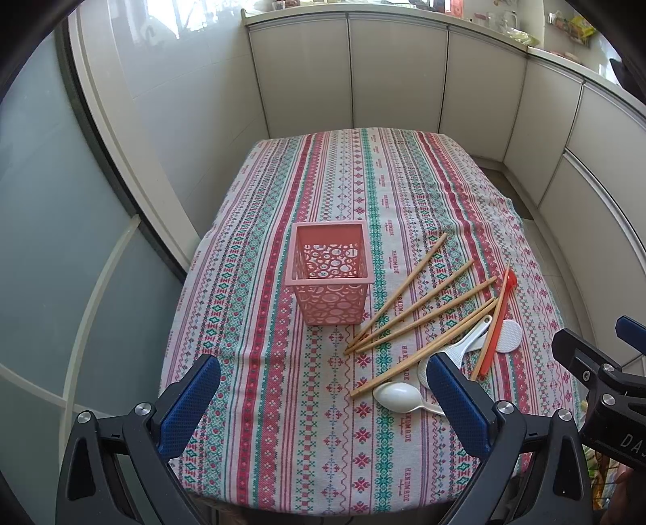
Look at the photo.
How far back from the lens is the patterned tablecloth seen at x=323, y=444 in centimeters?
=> roughly 22.1 cm
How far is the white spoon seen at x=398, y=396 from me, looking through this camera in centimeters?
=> roughly 22.9 cm
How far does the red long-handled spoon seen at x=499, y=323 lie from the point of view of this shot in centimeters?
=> roughly 27.1 cm
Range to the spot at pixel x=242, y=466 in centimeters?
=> roughly 20.6 cm
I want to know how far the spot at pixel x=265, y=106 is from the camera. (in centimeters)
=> roughly 89.4 cm
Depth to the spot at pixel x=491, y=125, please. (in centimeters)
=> roughly 80.0 cm
